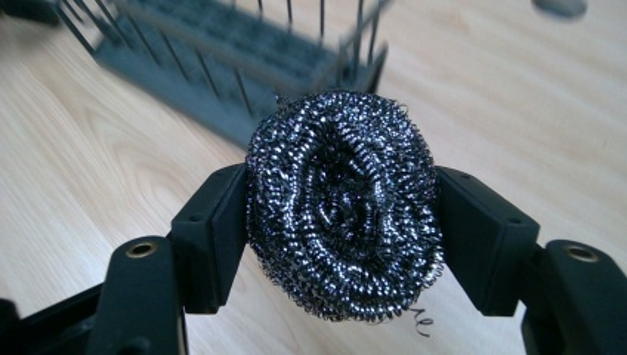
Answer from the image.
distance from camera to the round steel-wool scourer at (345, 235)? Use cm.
8
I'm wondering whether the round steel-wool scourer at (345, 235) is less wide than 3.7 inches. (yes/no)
Yes.
